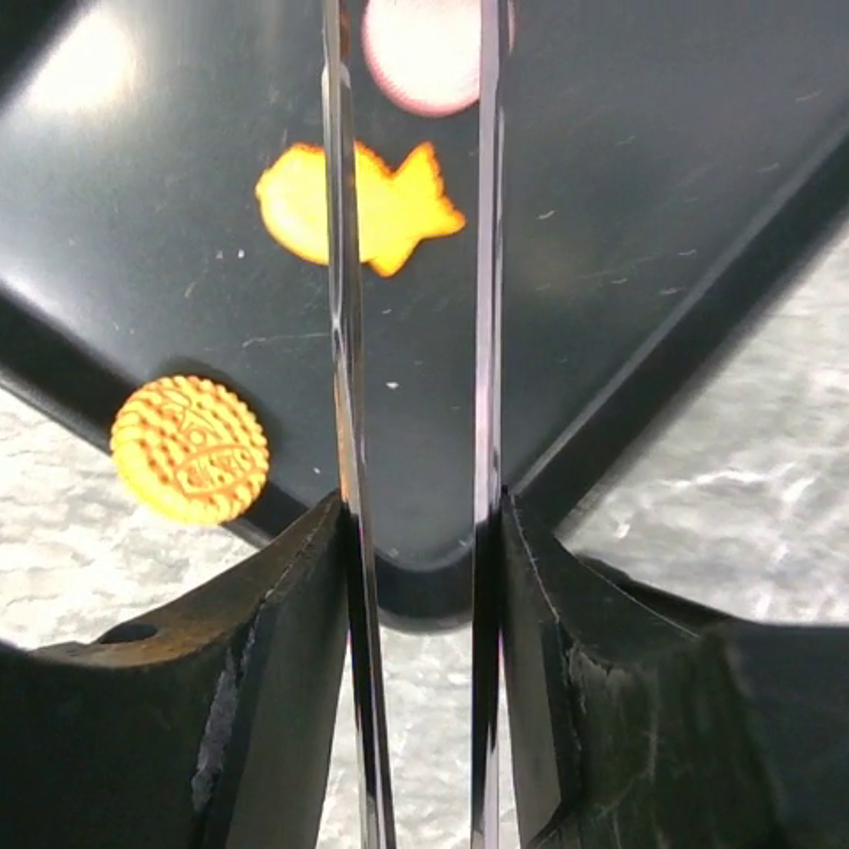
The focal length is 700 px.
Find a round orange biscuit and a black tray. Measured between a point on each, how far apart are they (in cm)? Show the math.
Round orange biscuit: pixel (186, 441), depth: about 20.7 cm
Black tray: pixel (76, 246), depth: about 20.6 cm
Gap in the image plane: about 6.7 cm
Depth gap = 20.7 - 20.6 = 0.1 cm
Straight-line distance = sqrt(gap in the image plane^2 + depth gap^2) = sqrt(6.7^2 + 0.1^2) = 6.7 cm
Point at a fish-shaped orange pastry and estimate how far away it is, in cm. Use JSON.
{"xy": [404, 204], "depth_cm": 21.7}
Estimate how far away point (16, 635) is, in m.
0.24
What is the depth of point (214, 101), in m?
0.20
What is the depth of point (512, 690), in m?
0.11
